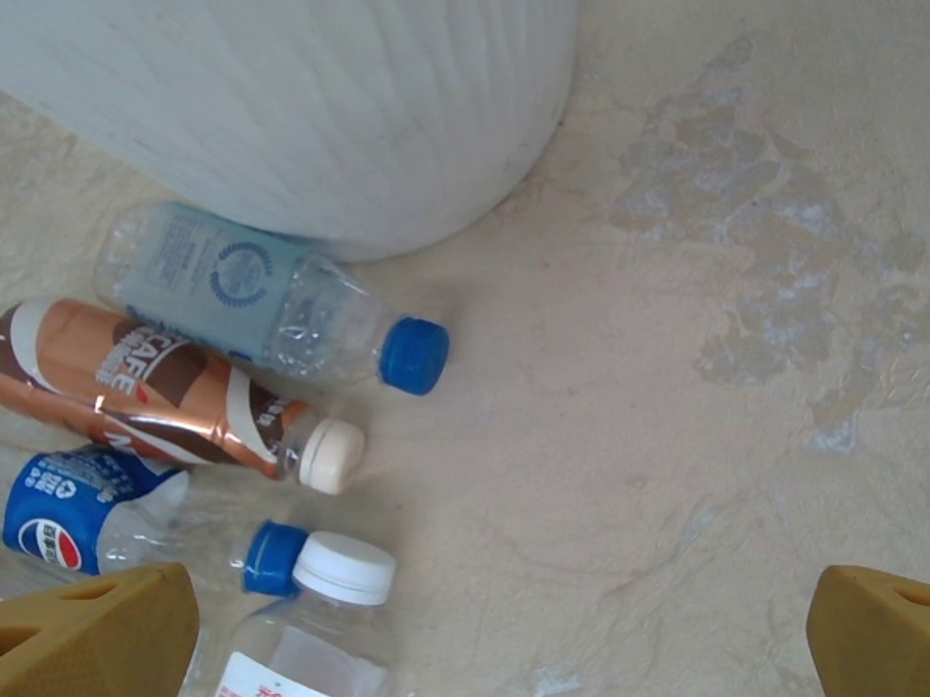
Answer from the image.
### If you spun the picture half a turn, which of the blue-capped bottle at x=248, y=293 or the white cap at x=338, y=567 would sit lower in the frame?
the blue-capped bottle

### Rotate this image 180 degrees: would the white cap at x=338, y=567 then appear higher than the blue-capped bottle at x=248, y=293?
yes

